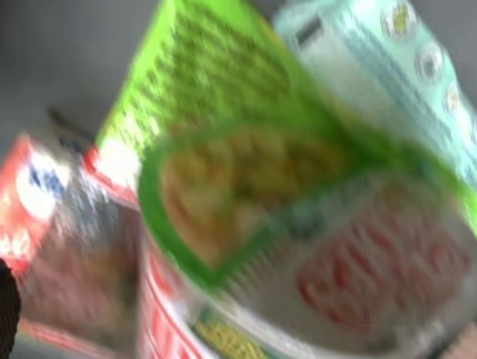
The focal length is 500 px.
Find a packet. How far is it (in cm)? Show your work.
Pixel: (360, 39)
Edge pixels: (352, 108), (442, 48)
Size in the image = √((442 − 352)² + (108 − 48)²) = 108 px
Physical size ≈ 3.7 cm
Depth = focal length × physical size ÷ size in the image = 500 × 3.7 ÷ 108 = 17.1 cm
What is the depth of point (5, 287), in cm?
9.1
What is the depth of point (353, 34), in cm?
16.9
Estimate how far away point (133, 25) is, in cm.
19.4
